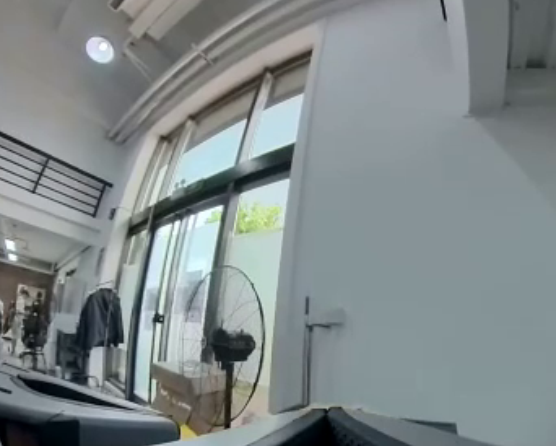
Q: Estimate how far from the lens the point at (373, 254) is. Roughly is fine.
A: about 1.1m
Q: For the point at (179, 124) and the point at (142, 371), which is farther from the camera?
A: the point at (179, 124)
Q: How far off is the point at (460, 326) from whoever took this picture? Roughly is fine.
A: about 0.8m
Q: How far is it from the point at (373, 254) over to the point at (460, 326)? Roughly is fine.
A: about 0.5m
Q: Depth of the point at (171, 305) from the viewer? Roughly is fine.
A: about 2.4m
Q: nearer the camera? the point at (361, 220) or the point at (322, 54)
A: the point at (361, 220)
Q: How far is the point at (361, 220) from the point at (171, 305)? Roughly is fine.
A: about 2.0m
